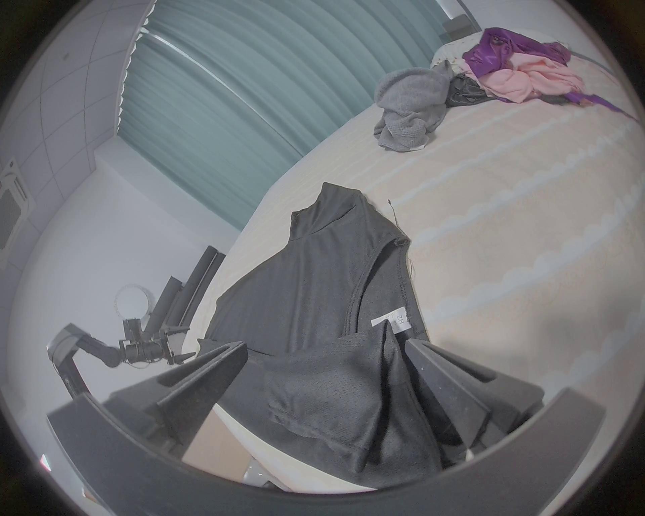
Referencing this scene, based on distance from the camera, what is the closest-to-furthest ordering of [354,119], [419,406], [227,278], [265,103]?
[419,406] → [227,278] → [354,119] → [265,103]

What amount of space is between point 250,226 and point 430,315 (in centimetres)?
99.7

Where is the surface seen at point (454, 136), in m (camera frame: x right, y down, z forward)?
(0.212, -0.194, 0.201)

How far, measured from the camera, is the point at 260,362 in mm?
214

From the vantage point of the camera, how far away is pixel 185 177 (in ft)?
6.008

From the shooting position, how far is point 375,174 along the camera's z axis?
0.297m

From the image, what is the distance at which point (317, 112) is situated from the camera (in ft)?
3.814

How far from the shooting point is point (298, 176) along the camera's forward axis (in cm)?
80.1

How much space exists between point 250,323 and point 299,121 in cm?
158.8

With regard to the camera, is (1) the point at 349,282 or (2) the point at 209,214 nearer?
(1) the point at 349,282

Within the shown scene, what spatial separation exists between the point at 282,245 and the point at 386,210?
10.41 inches

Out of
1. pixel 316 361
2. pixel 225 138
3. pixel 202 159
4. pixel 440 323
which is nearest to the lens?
pixel 440 323

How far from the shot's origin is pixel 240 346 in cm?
8.2

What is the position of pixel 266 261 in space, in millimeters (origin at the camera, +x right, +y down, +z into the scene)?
(-137, 9, 416)

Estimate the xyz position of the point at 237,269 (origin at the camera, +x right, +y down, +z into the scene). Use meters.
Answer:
(-0.319, 0.044, 0.614)

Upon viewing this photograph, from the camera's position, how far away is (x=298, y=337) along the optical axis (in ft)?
0.651

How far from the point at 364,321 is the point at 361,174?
0.971 feet

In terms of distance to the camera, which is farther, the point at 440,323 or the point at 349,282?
the point at 349,282

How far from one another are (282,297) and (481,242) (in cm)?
26.5

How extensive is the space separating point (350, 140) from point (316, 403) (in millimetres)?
734

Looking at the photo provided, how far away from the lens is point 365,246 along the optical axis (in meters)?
0.201

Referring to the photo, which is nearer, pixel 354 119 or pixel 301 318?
pixel 301 318

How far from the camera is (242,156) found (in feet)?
5.178
